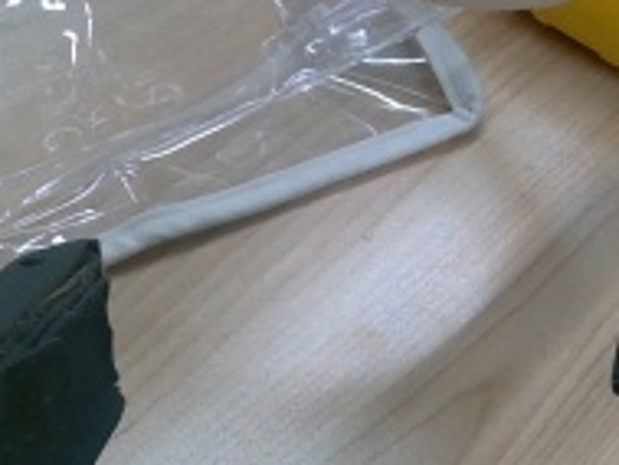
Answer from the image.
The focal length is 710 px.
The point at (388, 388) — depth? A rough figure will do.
Approximately 17 centimeters.
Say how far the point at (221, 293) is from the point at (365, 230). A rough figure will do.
Approximately 4 centimeters.
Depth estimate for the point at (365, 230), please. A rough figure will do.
Approximately 20 centimeters.
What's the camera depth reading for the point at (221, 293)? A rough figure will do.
Approximately 19 centimeters.
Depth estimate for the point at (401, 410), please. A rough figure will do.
Approximately 17 centimeters.
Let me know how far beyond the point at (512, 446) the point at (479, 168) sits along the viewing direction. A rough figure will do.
Approximately 5 centimeters.
